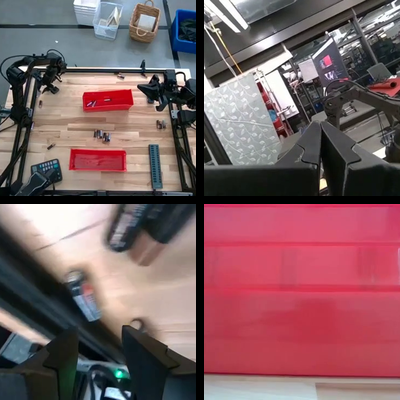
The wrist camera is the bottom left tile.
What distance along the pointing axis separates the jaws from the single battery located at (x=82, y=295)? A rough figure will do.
2 cm

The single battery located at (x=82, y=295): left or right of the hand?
left

